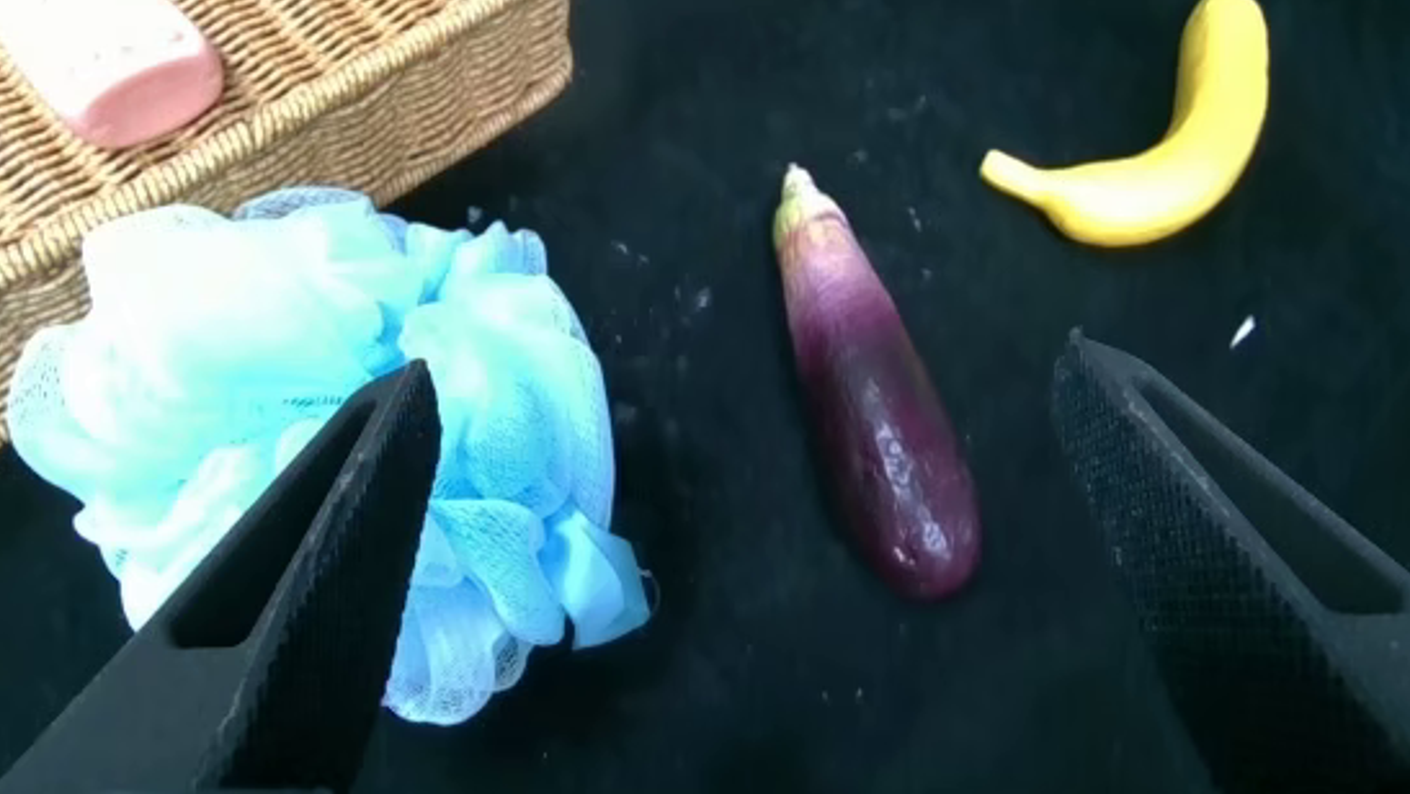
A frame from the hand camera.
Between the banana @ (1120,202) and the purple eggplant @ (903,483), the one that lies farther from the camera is the banana.
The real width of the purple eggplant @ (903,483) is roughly 3.9 cm.
